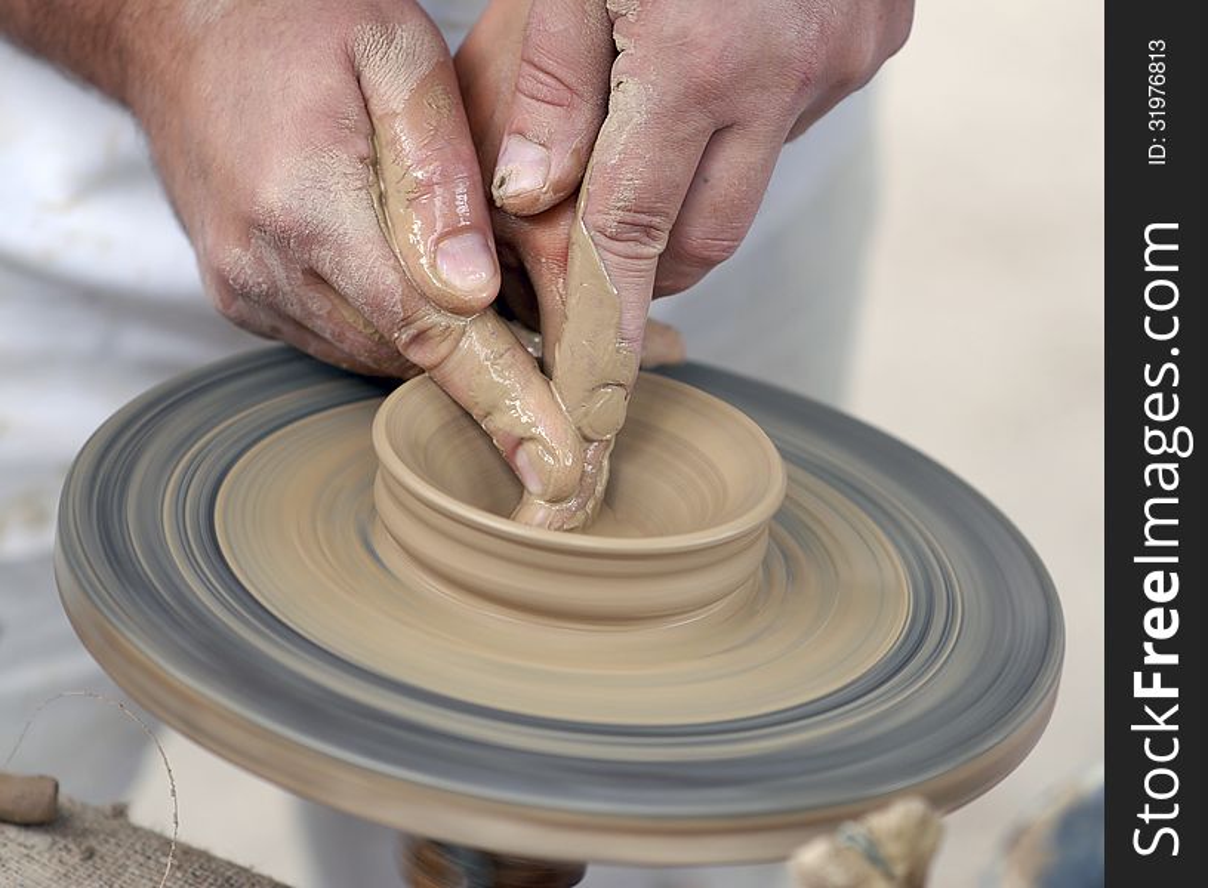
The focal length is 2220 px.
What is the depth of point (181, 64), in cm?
71.9
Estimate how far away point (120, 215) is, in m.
0.813
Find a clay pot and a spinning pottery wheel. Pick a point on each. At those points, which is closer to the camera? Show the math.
Clay pot: pixel (634, 537), depth: about 66.7 cm
Spinning pottery wheel: pixel (552, 697), depth: about 58.5 cm
Comparison: 58.5 < 66.7
Closer to the camera: spinning pottery wheel
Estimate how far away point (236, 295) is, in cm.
71.2
